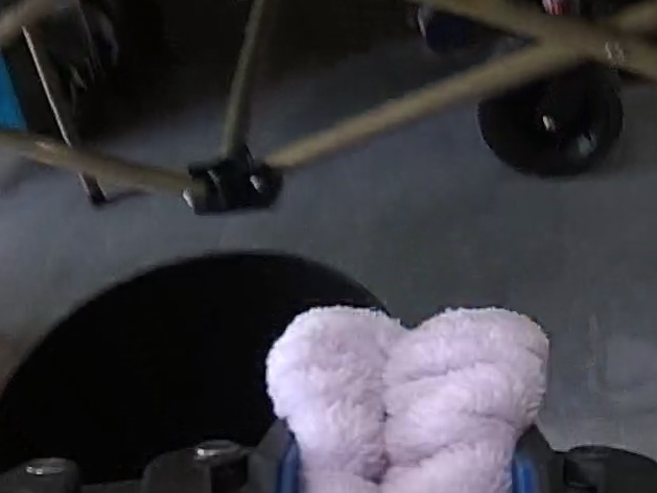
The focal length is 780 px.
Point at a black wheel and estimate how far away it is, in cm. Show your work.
Position in the image: (557, 127)
Opposite edges: (486, 143), (623, 115)
Size in pixels = sqrt((623 - 486)^2 + (143 - 115)^2) = 140 px
True size ≈ 15.9 cm
Depth = focal length * true size / size in pixels = 780 * 15.9 / 140 = 88.6 cm
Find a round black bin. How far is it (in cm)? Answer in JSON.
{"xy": [156, 368], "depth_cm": 44.3}
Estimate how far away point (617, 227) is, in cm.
82.1
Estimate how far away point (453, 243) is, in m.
0.83
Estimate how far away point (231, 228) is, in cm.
90.7
